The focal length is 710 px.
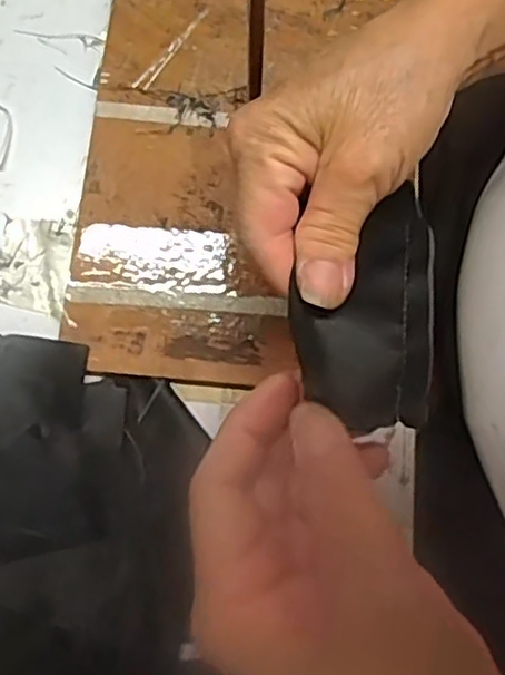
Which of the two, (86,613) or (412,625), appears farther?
(86,613)

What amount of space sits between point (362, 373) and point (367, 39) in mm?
109

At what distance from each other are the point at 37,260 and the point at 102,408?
8.5 cm

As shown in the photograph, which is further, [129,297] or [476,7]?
[129,297]

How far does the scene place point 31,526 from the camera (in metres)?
0.348

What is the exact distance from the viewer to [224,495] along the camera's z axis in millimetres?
225

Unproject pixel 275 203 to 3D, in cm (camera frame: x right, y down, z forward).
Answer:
(0.8, -4.5, 23.2)

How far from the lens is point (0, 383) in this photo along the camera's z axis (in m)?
0.362

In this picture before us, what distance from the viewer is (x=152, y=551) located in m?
0.354

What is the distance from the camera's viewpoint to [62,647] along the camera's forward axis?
33.7cm

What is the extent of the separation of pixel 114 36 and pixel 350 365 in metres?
0.253

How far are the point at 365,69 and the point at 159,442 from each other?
214 mm

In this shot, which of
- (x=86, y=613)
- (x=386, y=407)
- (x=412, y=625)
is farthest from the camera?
(x=86, y=613)

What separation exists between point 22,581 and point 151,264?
151mm

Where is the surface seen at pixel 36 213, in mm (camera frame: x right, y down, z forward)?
(-118, -68, 378)

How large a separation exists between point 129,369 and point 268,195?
0.163 m

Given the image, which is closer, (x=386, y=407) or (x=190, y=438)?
(x=386, y=407)

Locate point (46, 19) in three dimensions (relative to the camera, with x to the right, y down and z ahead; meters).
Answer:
(-0.122, -0.187, 0.386)

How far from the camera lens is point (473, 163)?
0.432 metres

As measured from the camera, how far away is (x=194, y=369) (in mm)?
368

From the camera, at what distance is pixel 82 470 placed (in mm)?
360

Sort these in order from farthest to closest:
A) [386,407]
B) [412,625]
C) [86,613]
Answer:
[86,613]
[386,407]
[412,625]

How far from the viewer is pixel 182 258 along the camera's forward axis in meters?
0.369
